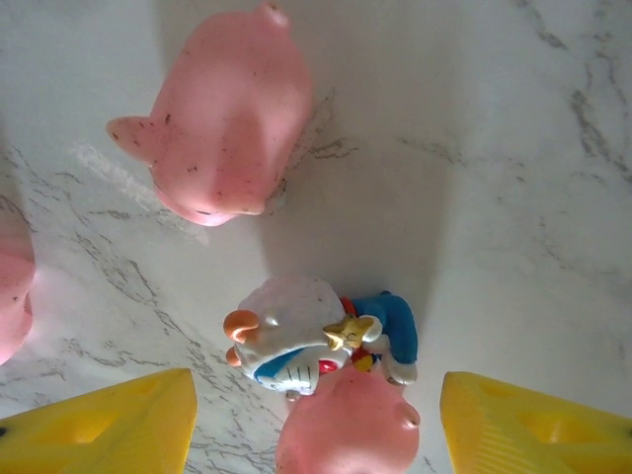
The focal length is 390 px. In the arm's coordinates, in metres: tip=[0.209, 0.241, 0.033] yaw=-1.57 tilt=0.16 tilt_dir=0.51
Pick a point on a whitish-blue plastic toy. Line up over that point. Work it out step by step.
Whitish-blue plastic toy: pixel (316, 341)
Where the gripper would land: (318, 390)
Offset right in the picture ≈ 0.000 m
Offset up in the picture ≈ 0.016 m
Picture right, in the arm's axes = (cos(yaw), sin(yaw)) = (cos(-1.57), sin(-1.57)) = (0.001, -1.000)
Picture up, in the arm's axes = (-sin(yaw), cos(yaw)) = (1.000, 0.001)
Move = offset right * picture right + offset up * picture up = 0.000 * (0.001, -1.000) + 0.016 * (1.000, 0.001) = (0.016, 0.000) m
Target = tip + move = (0.209, 0.241) + (0.016, 0.000) = (0.225, 0.241) m
Distance to move = sqrt(0.016^2 + 0.000^2) = 0.016 m
Lined up before moving (within 0.02 m)? 0.016 < 0.02, so yes
